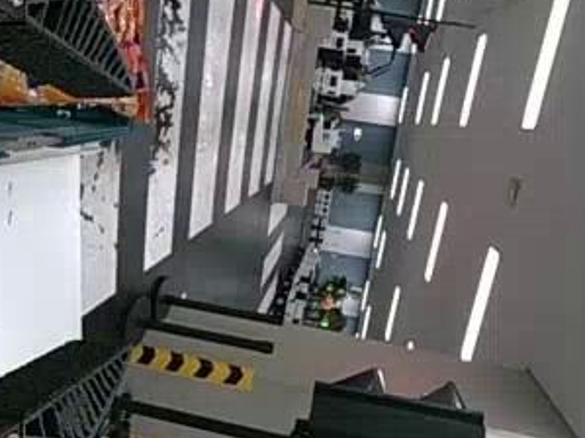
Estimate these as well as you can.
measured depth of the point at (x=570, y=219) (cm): 290
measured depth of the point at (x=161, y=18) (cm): 232
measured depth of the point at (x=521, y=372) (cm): 303
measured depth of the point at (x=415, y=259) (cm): 774
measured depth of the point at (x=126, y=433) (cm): 263
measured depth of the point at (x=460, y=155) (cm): 603
